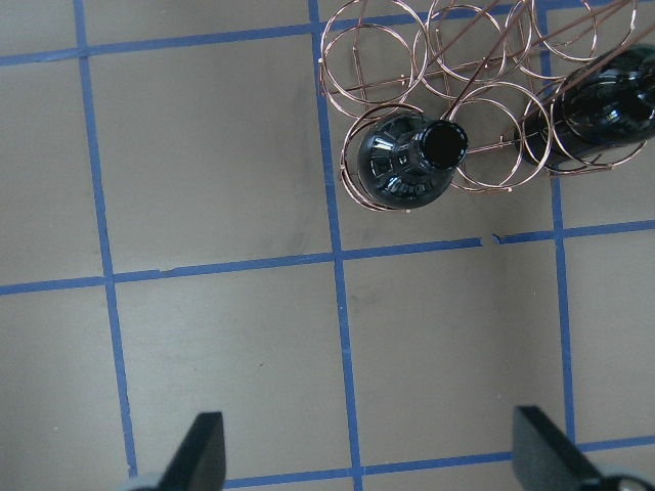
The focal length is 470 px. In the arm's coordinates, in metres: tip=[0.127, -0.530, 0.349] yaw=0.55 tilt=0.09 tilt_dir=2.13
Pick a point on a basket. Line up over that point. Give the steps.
Basket: pixel (394, 61)
Where the gripper would land: (342, 298)
Gap right in the image: about 0.057 m
Gap up in the image: about 0.249 m
Image right, in the arm's axes = (cos(yaw), sin(yaw)) = (cos(0.55), sin(0.55)) = (0.853, 0.523)
Image up, in the arm's axes = (-sin(yaw), cos(yaw)) = (-0.523, 0.853)
Move = gap right * image right + gap up * image up = 0.057 * (0.853, 0.523) + 0.249 * (-0.523, 0.853) = (-0.082, 0.242) m
Target = tip + move = (0.127, -0.530) + (-0.082, 0.242) = (0.045, -0.288) m
Distance to move = sqrt((-0.082)^2 + 0.242^2) = 0.256 m
Lined up before the move (within 0.02 m)? 0.256 >= 0.02, so no
